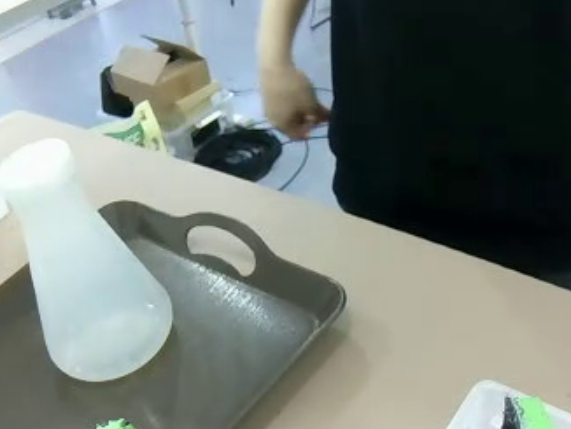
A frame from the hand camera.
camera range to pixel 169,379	45.2 centimetres.
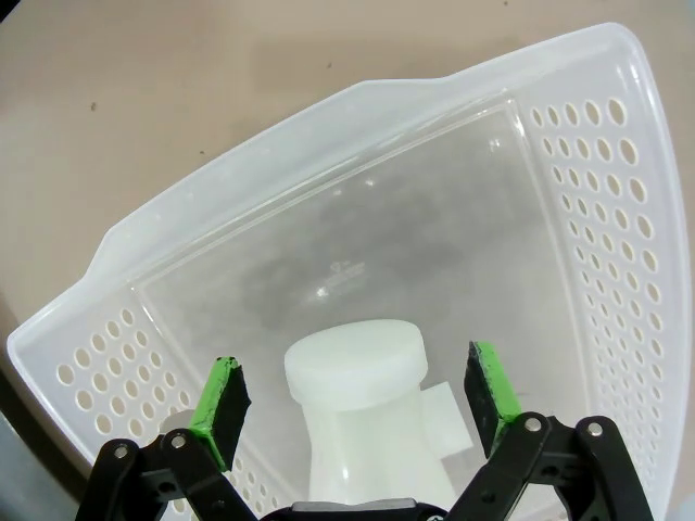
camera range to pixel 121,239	8.6 centimetres.
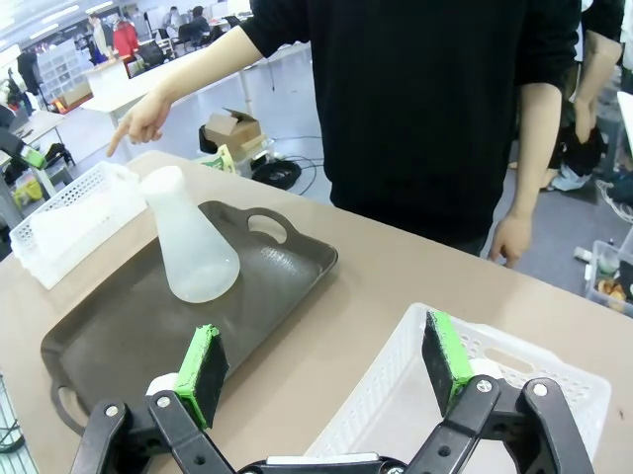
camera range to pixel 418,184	55.5 centimetres.
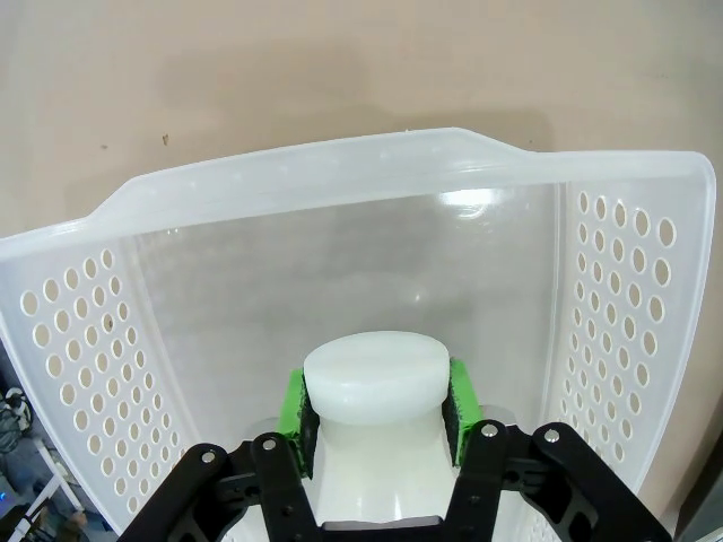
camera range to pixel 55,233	8.3 centimetres.
